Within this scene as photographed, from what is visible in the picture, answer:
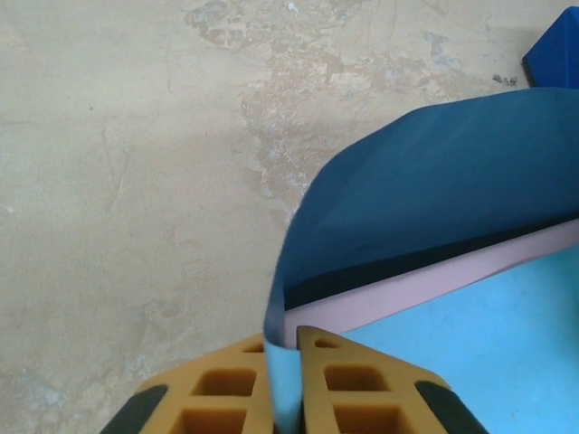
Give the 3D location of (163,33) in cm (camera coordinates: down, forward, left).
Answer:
(-19.0, 36.5, 12.8)

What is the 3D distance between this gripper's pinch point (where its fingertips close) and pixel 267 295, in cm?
16.2

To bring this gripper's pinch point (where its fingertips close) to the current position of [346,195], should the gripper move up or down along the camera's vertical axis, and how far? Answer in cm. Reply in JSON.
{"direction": "up", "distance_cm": 3.9}

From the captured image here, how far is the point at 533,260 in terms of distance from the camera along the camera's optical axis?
117mm

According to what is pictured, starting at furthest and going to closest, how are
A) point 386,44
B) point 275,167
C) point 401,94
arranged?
point 386,44 > point 401,94 > point 275,167

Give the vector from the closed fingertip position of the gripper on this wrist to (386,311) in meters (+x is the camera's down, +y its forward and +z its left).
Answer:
(-0.008, 0.003, -0.027)

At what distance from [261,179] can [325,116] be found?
0.315 ft

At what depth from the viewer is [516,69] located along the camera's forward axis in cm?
40.6

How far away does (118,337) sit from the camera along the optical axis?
230 mm

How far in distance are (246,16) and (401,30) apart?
181 millimetres

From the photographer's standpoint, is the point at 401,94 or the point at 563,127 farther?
the point at 401,94

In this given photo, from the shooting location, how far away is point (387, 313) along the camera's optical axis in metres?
0.097

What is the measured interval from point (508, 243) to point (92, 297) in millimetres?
245

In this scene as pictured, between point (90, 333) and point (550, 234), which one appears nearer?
point (550, 234)

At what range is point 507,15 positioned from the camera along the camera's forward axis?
0.454m

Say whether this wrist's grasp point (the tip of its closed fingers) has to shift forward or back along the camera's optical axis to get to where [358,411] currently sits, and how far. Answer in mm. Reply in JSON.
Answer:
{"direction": "back", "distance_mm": 35}

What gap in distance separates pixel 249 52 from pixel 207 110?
0.090m

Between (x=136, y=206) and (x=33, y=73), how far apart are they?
6.92 inches

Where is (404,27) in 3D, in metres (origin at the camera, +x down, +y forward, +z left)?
(-0.223, 0.416, -0.142)

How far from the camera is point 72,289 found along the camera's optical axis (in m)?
0.240

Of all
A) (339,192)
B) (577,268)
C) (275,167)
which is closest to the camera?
(339,192)

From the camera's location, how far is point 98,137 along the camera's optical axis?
29.8 cm

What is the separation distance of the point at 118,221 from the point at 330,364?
23.9 cm

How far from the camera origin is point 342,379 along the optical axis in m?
0.072

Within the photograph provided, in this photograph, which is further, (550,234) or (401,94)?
(401,94)

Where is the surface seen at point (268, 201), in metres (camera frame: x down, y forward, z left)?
(-0.011, 0.289, 0.014)

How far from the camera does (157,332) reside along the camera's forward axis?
0.768 feet
